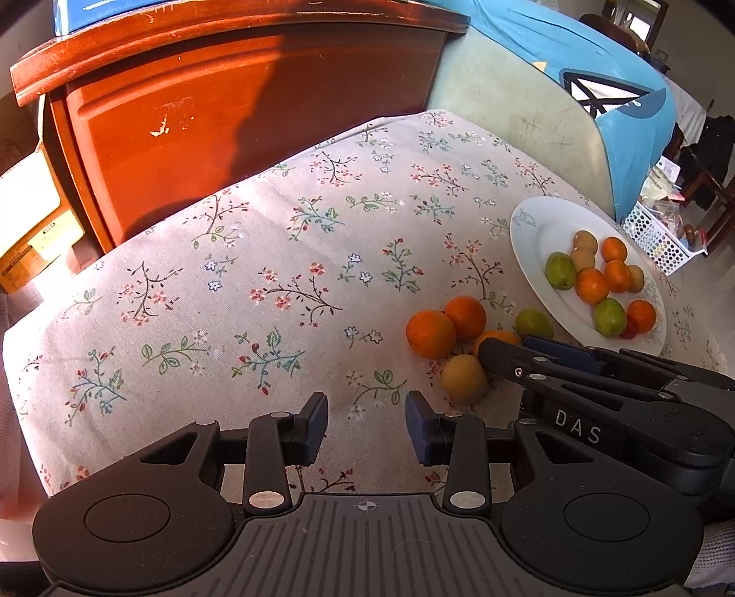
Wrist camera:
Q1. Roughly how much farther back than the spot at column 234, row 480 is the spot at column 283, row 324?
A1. 59 millimetres

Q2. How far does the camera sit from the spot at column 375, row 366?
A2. 204 millimetres

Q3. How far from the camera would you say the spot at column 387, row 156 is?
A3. 330 millimetres

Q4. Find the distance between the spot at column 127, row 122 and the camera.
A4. 164 millimetres

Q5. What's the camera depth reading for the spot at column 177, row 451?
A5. 80 millimetres

